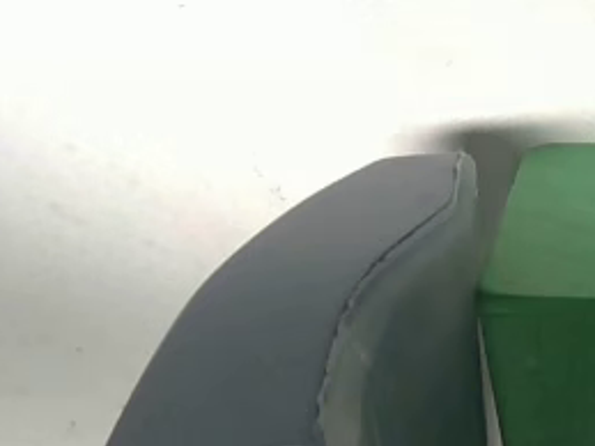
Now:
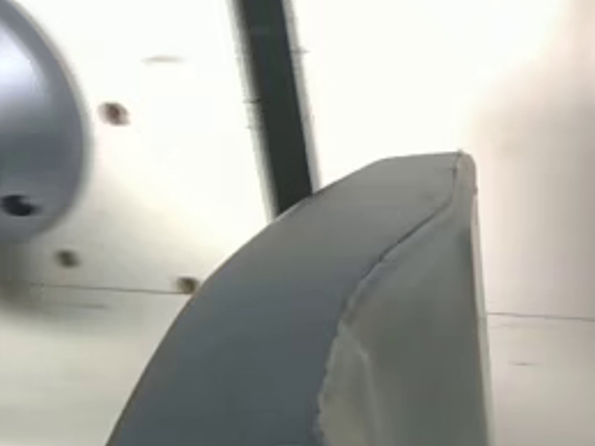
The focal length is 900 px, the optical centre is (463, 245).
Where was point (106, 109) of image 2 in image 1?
out of view
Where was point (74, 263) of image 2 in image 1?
out of view
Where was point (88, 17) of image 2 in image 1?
out of view
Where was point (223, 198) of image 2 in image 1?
out of view
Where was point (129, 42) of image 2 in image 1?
out of view
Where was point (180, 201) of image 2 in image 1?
out of view
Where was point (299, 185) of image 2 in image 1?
out of view
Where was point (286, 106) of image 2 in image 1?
out of view
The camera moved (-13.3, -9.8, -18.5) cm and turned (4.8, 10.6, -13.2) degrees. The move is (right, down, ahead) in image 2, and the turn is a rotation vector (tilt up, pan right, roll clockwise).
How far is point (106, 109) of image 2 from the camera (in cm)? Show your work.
In image 1: out of view, so can't triangulate
Estimated depth ≈ 31.4 cm
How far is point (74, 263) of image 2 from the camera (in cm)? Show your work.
In image 1: out of view, so can't triangulate
Estimated depth ≈ 34.9 cm
